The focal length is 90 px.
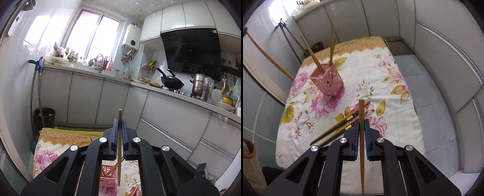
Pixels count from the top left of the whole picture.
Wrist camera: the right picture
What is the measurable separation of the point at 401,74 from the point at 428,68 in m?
0.556

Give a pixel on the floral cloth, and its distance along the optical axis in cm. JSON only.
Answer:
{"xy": [378, 75], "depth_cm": 33.2}

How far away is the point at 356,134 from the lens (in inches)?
3.49

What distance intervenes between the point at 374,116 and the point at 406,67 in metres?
0.706

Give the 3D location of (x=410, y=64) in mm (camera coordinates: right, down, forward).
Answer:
(469, -344, 758)

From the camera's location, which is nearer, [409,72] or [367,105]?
[367,105]

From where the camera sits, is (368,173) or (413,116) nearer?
(368,173)

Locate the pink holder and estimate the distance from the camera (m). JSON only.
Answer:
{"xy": [326, 81], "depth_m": 0.270}

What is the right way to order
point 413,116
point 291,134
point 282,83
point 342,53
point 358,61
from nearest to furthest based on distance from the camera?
point 413,116 < point 291,134 < point 358,61 < point 342,53 < point 282,83

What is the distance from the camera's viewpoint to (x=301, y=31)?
740 millimetres

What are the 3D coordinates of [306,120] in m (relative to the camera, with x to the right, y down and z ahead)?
(-0.209, 0.077, 0.300)

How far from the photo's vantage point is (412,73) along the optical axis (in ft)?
2.280

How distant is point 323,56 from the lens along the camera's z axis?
1.681 ft

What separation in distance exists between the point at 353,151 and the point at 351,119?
0.654ft

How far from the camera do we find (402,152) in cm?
6.6

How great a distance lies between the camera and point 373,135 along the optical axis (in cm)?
8.7

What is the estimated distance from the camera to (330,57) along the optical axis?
0.245 m

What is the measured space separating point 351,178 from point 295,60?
1038mm

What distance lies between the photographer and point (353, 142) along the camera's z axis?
76mm

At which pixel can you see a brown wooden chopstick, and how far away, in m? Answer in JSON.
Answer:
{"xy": [361, 111], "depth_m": 0.108}
